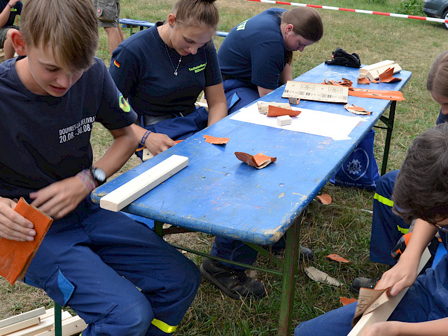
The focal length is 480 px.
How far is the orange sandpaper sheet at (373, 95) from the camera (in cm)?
322.2
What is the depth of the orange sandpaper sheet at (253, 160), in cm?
201.4
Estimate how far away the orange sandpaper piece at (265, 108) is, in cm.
272.3
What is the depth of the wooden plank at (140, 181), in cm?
176.7
